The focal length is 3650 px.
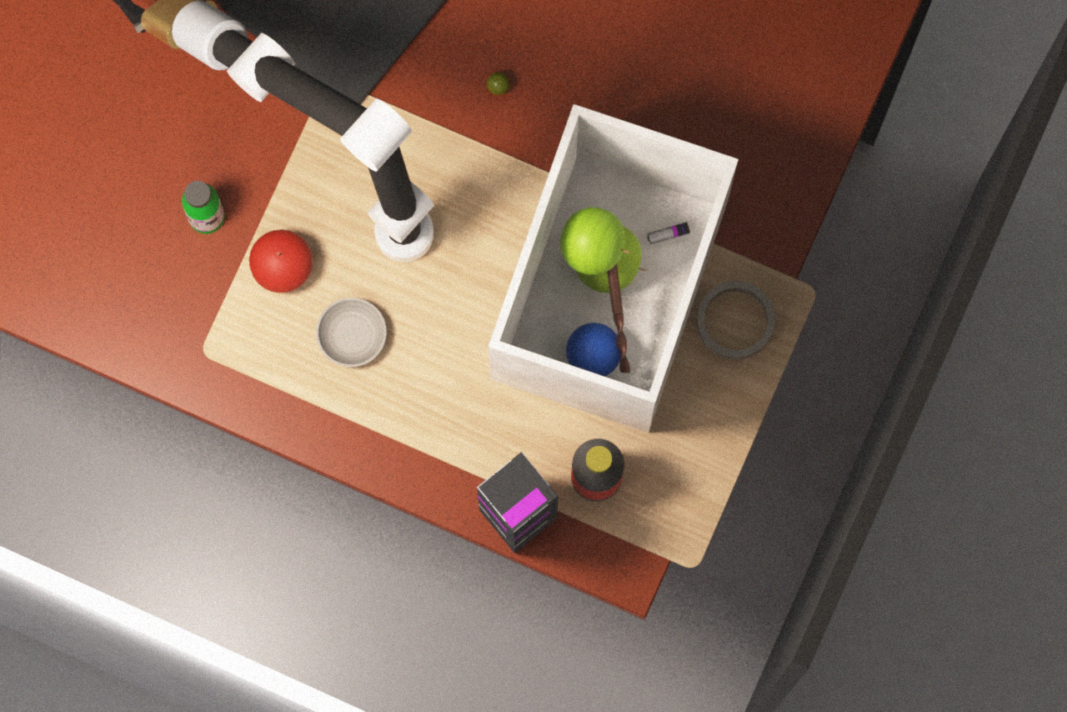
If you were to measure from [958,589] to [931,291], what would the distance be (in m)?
0.43

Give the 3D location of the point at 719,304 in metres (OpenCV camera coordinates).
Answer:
(0.224, -0.062, 4.388)

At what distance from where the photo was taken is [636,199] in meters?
4.41

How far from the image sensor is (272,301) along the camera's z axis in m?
4.39

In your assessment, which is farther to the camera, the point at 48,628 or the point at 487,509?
the point at 48,628

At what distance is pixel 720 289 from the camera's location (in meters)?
4.37

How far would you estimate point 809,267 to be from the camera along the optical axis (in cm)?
530.2

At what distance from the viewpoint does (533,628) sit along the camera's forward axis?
520.8 cm

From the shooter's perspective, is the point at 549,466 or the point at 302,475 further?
the point at 302,475

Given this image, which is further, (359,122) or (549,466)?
(549,466)

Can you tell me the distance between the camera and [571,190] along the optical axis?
4.41m

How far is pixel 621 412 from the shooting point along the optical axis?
428.2 centimetres

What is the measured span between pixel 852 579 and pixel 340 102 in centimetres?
151.2

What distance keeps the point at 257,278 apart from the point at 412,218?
22.2 cm

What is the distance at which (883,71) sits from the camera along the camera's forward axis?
4443 mm

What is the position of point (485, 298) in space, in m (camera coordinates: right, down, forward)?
(-0.058, -0.069, 4.389)

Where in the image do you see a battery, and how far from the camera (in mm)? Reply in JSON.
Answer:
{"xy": [668, 233], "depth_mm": 4386}

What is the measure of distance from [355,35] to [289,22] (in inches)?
3.22
